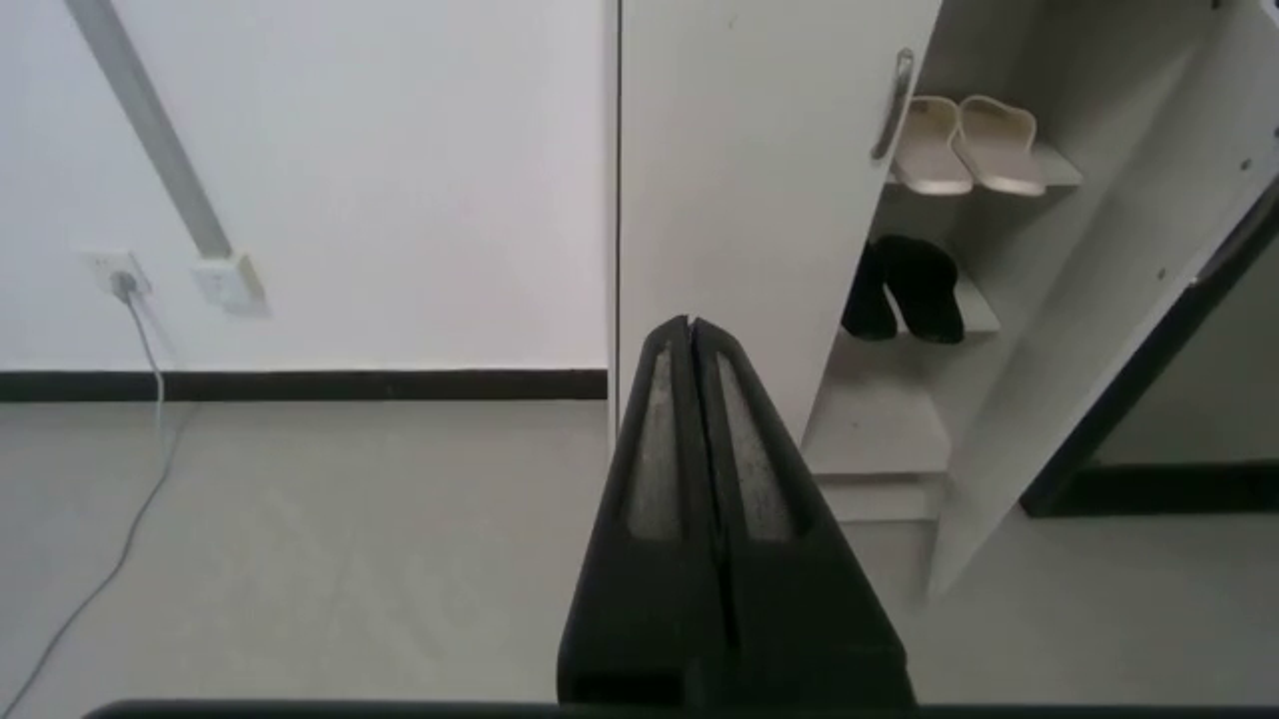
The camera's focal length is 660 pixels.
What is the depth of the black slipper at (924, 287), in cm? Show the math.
Physical span ≈ 10.2 cm
Endpoints: (895, 300), (956, 274)
Apparent span = √((956 − 895)² + (300 − 274)²) = 66 px
Depth = focal length × physical span ÷ apparent span = 660 × 10.2 ÷ 66 = 102.0 cm
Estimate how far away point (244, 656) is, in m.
0.97
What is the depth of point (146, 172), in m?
0.95
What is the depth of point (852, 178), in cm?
66.3
